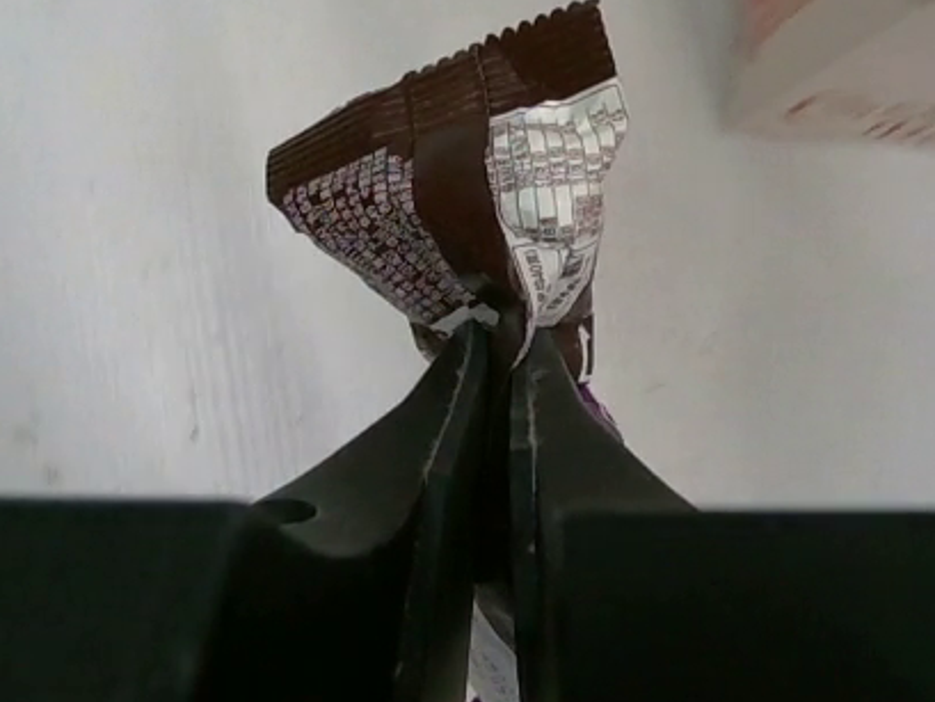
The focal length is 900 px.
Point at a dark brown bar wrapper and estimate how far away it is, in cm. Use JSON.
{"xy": [453, 181], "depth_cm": 13.4}
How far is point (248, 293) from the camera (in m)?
0.30
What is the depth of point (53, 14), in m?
0.30
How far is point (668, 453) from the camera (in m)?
0.31
